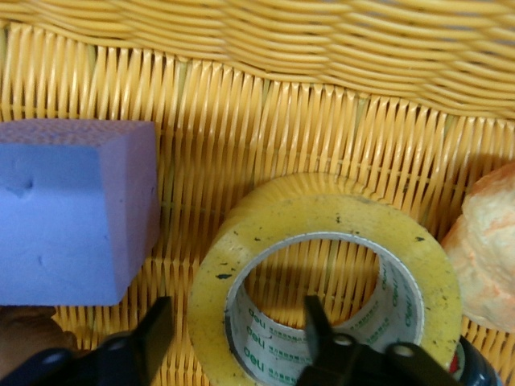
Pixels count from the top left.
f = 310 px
If the picture were reflected across its vertical centre line, is the pale tan bread-like toy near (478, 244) then to the right or left of the tape?
1. left 2. right
1.
Coming at the tape from the same side as the pale tan bread-like toy: is that the left or right in the camera image?
1. right 2. left
1.
